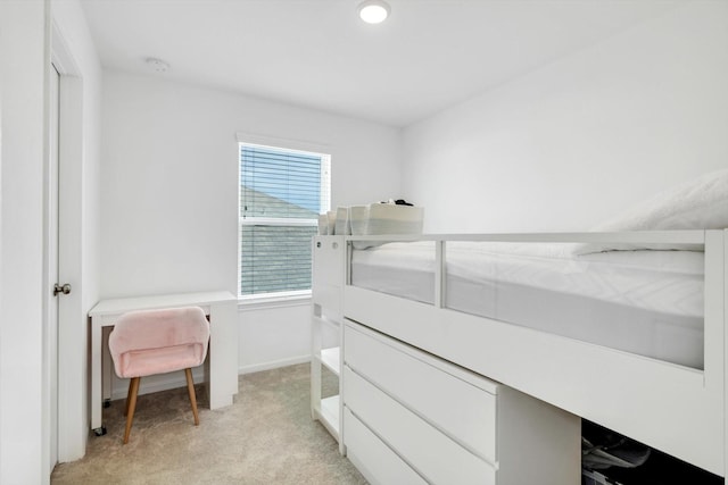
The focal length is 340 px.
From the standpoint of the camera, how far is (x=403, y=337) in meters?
1.42

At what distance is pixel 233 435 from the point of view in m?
2.03

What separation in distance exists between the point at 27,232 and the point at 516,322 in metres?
1.51

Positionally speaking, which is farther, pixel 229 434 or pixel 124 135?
pixel 124 135

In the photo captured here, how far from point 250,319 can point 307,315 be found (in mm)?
525

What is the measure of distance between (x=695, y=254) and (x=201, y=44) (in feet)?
8.51

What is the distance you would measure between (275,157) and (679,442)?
310cm

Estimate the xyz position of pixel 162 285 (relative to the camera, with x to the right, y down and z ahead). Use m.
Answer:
(-1.56, 0.33, 2.65)

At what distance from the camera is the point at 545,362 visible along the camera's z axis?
34.6 inches

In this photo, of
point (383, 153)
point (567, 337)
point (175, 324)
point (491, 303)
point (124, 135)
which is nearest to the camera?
point (567, 337)

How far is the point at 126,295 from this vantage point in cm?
252

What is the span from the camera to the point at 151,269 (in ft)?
8.59

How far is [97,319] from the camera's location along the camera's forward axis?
80.1 inches

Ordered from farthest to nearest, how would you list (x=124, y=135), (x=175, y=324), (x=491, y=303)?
(x=124, y=135)
(x=175, y=324)
(x=491, y=303)

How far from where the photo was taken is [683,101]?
5.83 ft

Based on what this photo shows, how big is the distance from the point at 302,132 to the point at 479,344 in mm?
2690

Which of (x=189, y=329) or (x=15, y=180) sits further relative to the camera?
(x=189, y=329)

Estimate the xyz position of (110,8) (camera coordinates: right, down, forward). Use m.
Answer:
(-1.37, -1.27, 1.86)

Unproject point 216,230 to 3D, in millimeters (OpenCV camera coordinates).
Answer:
(-1225, -104, 2855)

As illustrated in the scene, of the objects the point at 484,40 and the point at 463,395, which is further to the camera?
the point at 484,40

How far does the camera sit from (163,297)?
2.57 metres

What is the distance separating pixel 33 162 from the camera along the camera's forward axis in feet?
3.67

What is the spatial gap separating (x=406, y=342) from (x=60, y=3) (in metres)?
2.05
